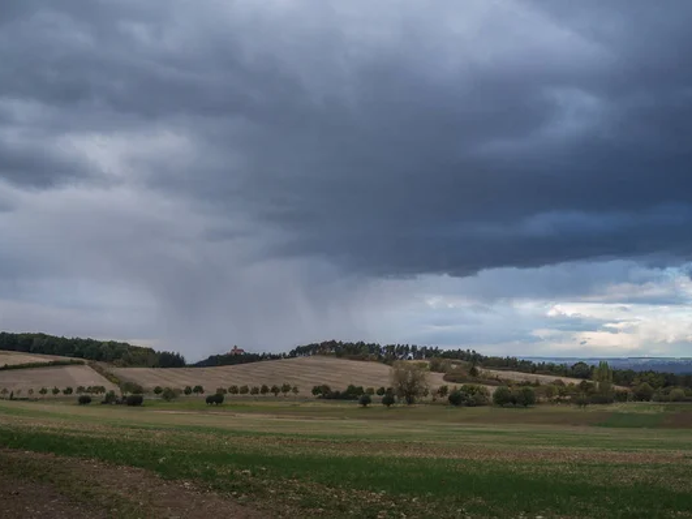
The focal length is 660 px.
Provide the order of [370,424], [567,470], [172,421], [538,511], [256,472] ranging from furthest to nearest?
1. [370,424]
2. [172,421]
3. [567,470]
4. [256,472]
5. [538,511]

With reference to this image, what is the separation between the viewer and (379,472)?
2596 cm

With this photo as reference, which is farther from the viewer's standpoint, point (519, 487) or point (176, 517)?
point (519, 487)

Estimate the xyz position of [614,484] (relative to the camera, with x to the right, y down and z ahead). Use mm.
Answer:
(10262, 8608, 25094)

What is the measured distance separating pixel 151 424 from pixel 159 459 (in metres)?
31.6

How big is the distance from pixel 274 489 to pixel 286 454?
35.7 feet

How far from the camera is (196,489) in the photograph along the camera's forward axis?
19829 mm

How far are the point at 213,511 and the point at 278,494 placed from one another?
111 inches

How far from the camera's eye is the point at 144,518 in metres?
16.2

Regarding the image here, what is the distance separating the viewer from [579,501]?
70.1 ft

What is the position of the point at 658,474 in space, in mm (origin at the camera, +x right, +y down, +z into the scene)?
(13585, 9328, 28512)

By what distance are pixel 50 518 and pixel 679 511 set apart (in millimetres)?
18025

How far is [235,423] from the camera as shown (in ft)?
219

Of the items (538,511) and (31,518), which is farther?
(538,511)

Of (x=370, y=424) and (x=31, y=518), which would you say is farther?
(x=370, y=424)

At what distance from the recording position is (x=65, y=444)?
26.9 m

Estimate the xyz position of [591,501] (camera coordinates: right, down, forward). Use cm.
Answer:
(800, 790, 2142)

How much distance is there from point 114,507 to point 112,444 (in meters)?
12.7

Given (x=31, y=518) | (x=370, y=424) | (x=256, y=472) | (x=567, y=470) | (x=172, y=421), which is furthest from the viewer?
(x=370, y=424)

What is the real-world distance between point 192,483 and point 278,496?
9.90 ft

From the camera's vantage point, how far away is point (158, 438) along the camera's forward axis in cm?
3466

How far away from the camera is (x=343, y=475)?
24.5m

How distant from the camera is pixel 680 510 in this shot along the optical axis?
20.4 m
